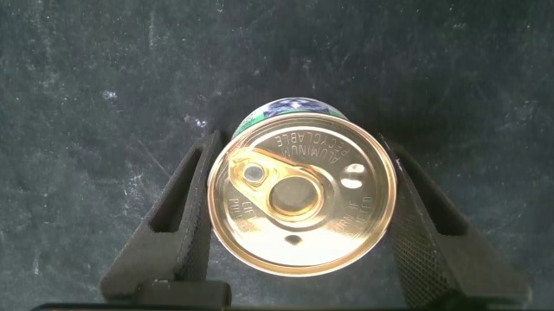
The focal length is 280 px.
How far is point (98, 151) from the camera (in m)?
0.12
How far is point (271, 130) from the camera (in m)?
0.10
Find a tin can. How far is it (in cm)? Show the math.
Position in the image: (303, 177)
Endpoints: (228, 144), (376, 244)
Size in pixels = √((376 - 228)² + (244 - 144)²) = 179 px
Actual size ≈ 6.9 cm
Distance from the camera = focal length × actual size / size in pixels = 280 × 6.9 / 179 = 10.8 cm
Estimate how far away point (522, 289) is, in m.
0.07
